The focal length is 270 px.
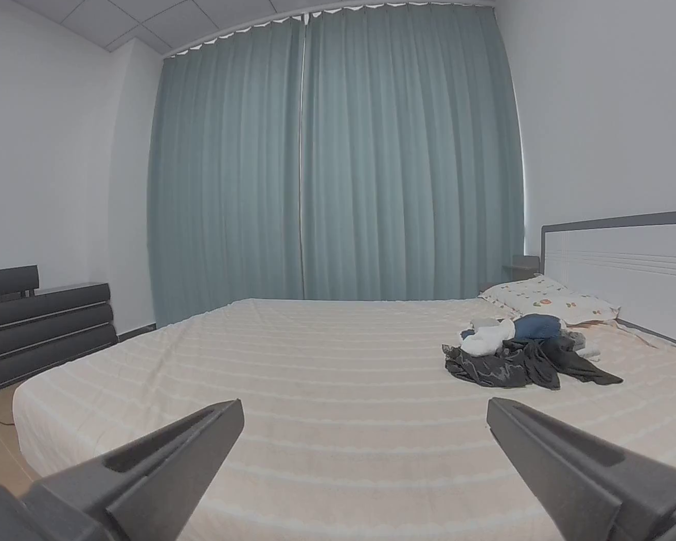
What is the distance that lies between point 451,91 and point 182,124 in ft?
7.845

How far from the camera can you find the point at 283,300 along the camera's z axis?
1719 mm

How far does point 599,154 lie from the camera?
834mm

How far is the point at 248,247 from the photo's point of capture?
2143 mm

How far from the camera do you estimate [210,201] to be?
7.159 feet

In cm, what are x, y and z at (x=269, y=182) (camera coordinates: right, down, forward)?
(-55.2, -69.7, 205.8)

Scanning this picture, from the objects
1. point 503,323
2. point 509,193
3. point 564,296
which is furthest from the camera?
point 509,193

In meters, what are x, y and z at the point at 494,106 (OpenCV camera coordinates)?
(1.183, -1.283, 1.658)

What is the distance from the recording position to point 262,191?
2.075 meters

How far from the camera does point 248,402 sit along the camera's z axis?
55.1 centimetres

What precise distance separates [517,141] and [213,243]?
101.94 inches

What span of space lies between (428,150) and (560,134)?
908mm

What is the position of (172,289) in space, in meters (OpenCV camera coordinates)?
(-1.585, 0.176, 2.344)

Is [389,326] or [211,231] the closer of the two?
[389,326]

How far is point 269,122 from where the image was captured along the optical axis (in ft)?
6.609

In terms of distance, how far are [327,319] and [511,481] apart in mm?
1020

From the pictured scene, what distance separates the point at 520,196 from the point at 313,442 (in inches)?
82.09

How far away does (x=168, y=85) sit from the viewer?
86.42 inches

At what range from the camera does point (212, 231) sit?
220.1 cm

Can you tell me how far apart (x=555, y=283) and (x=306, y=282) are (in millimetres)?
1680

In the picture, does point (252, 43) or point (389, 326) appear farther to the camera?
point (252, 43)

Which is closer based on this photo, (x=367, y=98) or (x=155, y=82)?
(x=367, y=98)

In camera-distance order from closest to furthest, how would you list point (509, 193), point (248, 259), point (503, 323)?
point (503, 323) < point (509, 193) < point (248, 259)
